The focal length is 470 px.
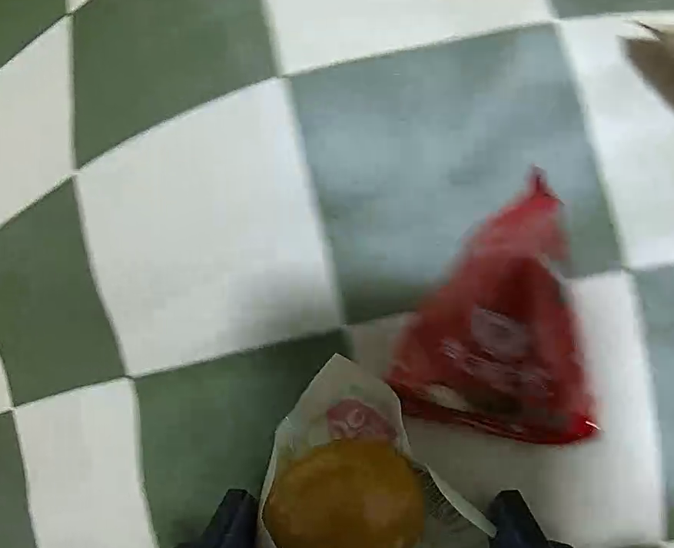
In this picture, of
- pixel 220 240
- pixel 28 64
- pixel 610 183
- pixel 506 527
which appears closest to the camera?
pixel 506 527

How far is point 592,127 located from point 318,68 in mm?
77

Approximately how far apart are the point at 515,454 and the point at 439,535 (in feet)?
0.094

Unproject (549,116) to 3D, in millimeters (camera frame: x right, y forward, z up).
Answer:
(55, 114, 45)

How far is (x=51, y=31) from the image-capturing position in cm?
16.5

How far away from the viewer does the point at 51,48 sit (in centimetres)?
16.4

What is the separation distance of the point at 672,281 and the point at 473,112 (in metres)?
0.068

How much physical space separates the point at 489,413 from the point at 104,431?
128 millimetres

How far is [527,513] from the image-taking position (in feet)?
0.289

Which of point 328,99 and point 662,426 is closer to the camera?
point 662,426

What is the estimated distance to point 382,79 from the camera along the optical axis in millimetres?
124

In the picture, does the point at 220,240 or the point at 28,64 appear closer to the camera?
the point at 220,240

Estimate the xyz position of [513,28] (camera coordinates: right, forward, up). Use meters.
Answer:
(0.048, 0.117, 0.073)

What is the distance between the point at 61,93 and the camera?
0.161 metres

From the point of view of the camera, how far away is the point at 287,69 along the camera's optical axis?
13.3 cm

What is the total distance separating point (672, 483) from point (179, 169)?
170 mm

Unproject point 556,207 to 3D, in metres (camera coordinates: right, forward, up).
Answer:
(0.055, 0.112, 0.019)

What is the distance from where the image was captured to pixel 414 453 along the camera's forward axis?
11.5cm

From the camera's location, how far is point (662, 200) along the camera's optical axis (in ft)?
0.341

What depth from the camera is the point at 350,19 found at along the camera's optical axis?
129 millimetres

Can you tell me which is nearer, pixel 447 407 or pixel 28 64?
pixel 447 407

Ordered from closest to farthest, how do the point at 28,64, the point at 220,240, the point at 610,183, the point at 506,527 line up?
the point at 506,527
the point at 610,183
the point at 220,240
the point at 28,64
